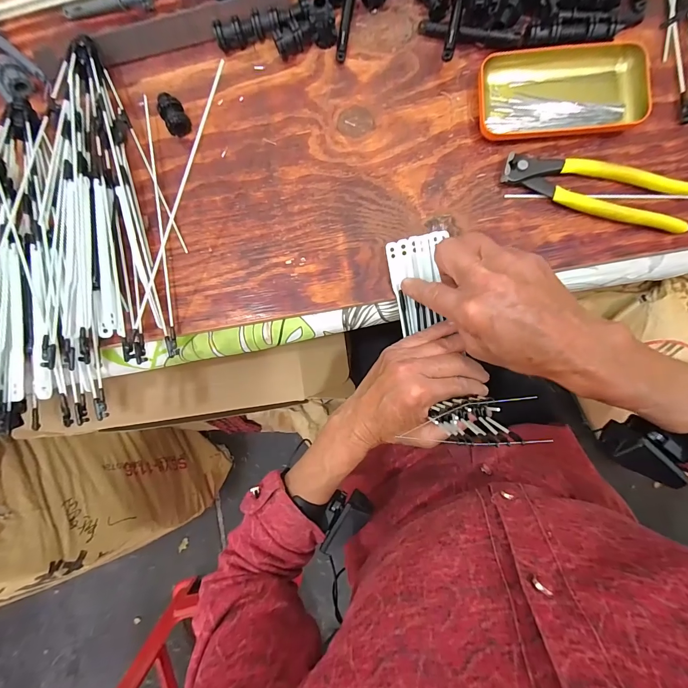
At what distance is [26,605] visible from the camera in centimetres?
120.4

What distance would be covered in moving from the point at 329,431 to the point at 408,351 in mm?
114

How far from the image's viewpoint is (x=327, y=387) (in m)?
0.50

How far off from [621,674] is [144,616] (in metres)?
1.49

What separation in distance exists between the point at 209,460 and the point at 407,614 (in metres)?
1.03

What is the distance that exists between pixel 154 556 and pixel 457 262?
4.417 feet

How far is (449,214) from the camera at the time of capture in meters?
0.34

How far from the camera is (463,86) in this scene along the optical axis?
1.140ft

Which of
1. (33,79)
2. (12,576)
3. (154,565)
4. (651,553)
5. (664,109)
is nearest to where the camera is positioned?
(651,553)

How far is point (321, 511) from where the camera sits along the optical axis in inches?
14.31

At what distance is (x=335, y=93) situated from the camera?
1.174 feet

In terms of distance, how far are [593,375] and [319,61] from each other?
0.39m

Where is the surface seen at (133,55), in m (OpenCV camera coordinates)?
(-0.223, -0.306, 0.376)

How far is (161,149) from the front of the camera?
370mm

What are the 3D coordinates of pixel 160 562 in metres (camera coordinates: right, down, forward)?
(-0.592, 0.705, 1.145)

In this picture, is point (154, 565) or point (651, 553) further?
point (154, 565)

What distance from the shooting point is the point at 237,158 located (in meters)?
0.36

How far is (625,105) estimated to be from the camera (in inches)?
13.01

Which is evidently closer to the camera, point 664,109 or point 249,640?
point 249,640

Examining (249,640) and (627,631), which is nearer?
(627,631)

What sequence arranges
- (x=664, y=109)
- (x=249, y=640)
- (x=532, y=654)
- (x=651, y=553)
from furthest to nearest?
(x=664, y=109) > (x=249, y=640) > (x=651, y=553) > (x=532, y=654)

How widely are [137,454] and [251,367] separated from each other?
54.1cm

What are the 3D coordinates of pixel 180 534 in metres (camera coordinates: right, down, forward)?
(-0.525, 0.613, 1.139)
